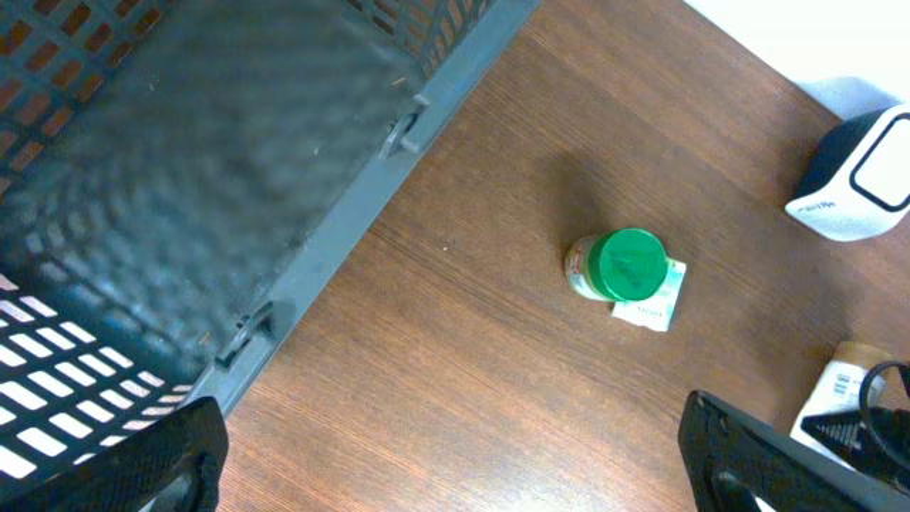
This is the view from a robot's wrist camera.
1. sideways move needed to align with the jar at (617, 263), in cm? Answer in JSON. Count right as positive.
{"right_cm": 14.2}
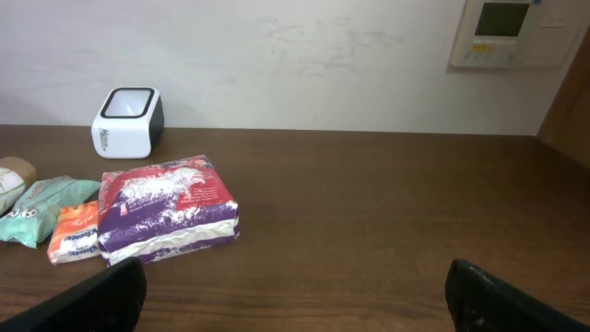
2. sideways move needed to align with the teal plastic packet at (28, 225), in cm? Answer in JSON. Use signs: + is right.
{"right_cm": -26.9}
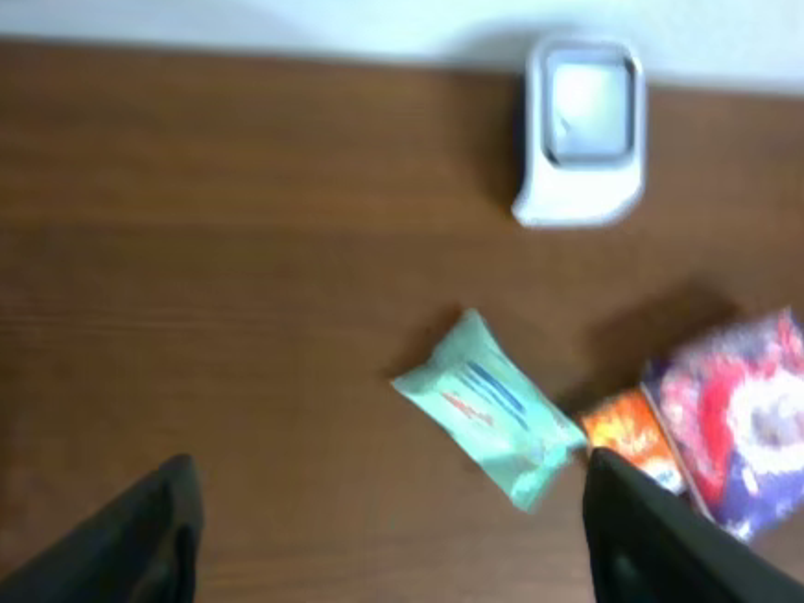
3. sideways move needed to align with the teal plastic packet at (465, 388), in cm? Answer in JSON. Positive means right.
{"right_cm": 4.7}
